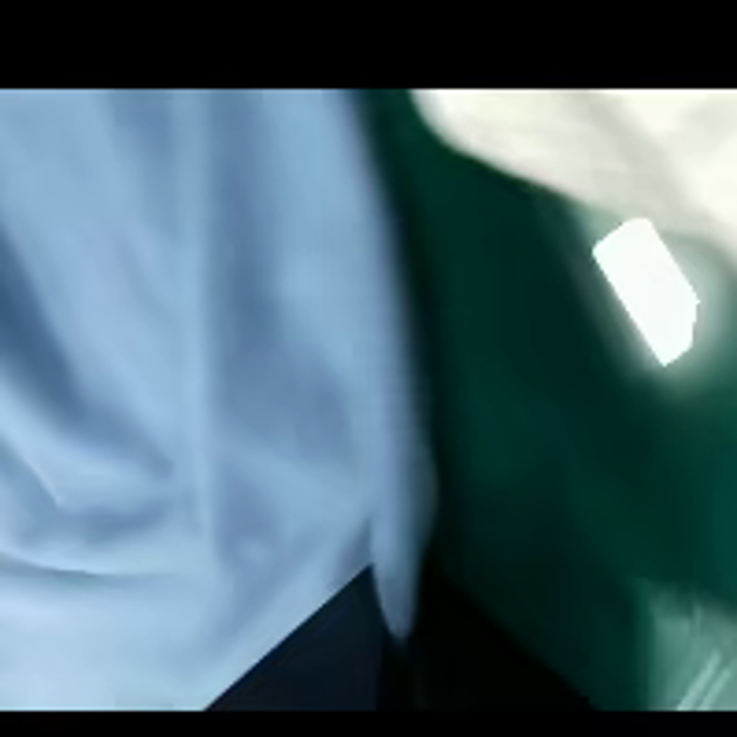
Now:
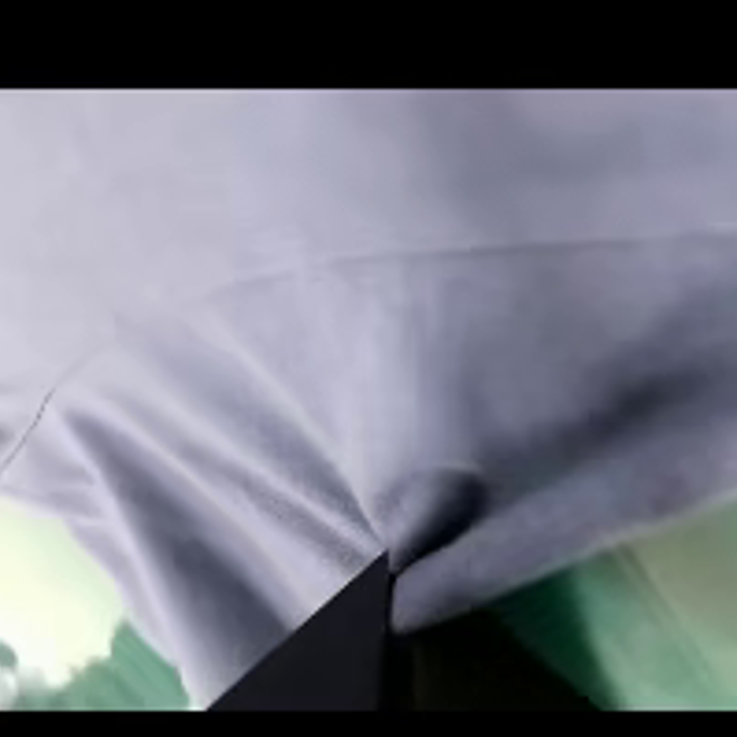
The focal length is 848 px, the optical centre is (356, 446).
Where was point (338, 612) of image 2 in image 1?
on the gripper
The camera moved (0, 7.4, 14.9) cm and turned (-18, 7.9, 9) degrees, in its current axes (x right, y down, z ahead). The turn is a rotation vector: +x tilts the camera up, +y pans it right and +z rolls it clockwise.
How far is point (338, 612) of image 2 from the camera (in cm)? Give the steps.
In image 1: it moves with the camera, so can't triangulate
Depth by eye ≈ 13.5 cm
